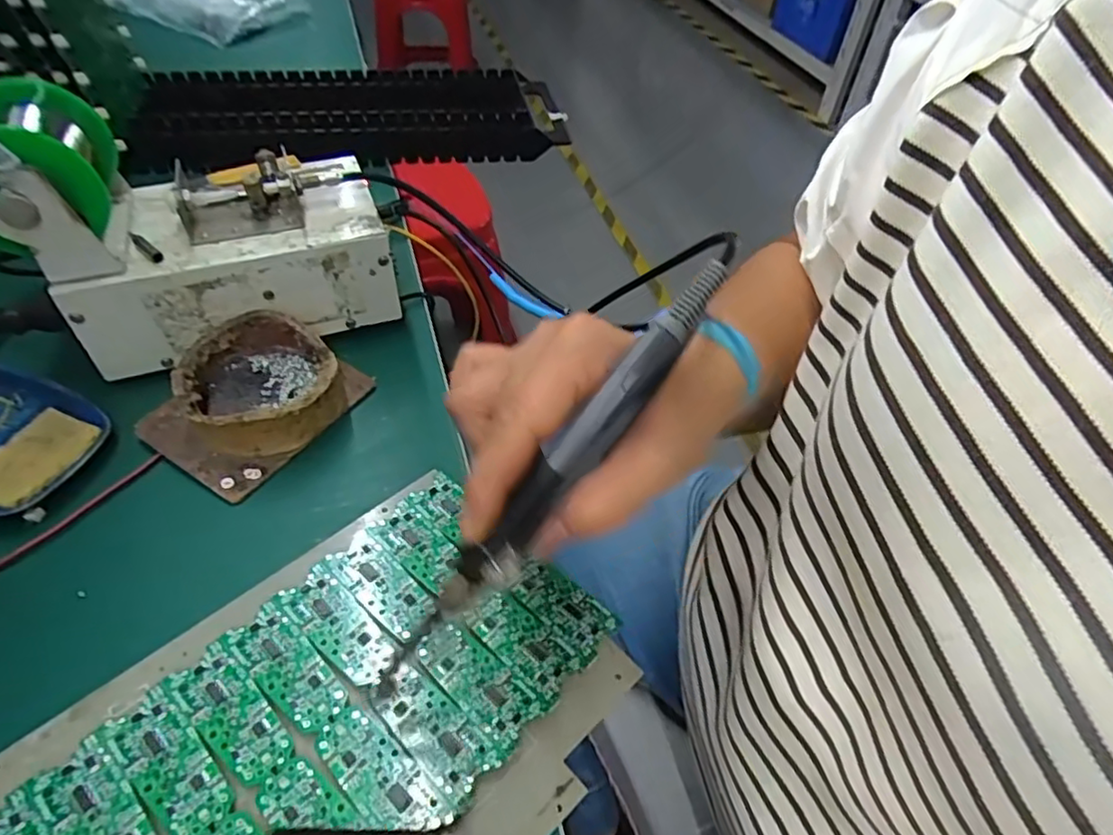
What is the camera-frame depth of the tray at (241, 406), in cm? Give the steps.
Opposite edges: (309, 327), (189, 476)
Actual size parallel to the image plane ≈ 11.0 cm
Size in pixels = √((309 - 189)² + (476 - 327)²) = 191 px
Focal length ≈ 640 px
Depth = focal length × actual size / size in pixels = 640 × 11.0 / 191 = 36.9 cm
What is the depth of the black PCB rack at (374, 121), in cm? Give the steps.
Opposite edges: (131, 123), (564, 118)
Actual size parallel to the image plane ≈ 40.9 cm
Size in pixels = √((564 - 131)² + (123 - 118)²) = 433 px
Depth = focal length × actual size / size in pixels = 640 × 40.9 / 433 = 60.5 cm
